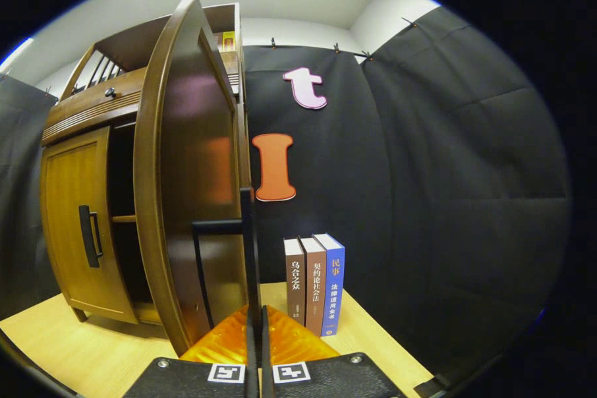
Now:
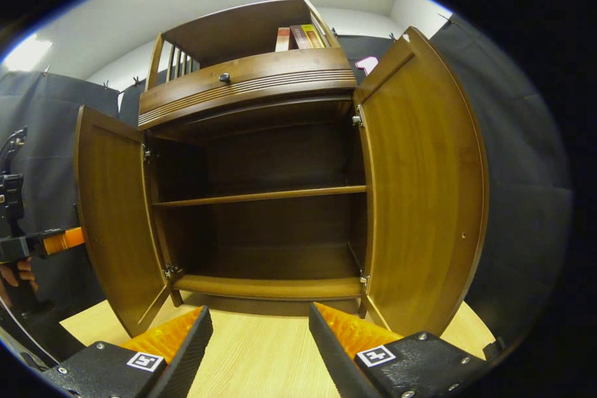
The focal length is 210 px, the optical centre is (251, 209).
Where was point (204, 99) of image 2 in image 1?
[95, 114]
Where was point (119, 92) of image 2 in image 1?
[59, 99]
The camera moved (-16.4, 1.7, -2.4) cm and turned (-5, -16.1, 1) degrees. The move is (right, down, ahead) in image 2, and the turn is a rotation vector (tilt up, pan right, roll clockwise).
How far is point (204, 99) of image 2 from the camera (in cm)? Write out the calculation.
Same point in image 1: (95, 114)
Lens distortion: too large to triangulate
Depth ≈ 44.1 cm
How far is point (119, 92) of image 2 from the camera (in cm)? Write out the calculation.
Same point in image 1: (59, 99)
Lens distortion: too large to triangulate
Depth ≈ 109.6 cm
